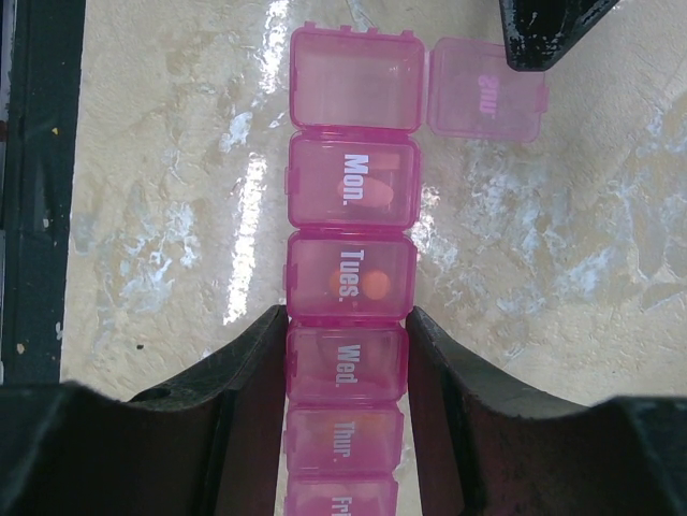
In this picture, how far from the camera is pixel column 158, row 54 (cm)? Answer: 18.2cm
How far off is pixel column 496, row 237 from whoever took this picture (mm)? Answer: 190mm
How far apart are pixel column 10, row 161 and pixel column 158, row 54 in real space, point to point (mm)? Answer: 89mm
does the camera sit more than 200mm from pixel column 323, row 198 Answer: No
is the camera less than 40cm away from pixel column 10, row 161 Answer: Yes
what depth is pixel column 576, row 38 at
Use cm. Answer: 10.9cm
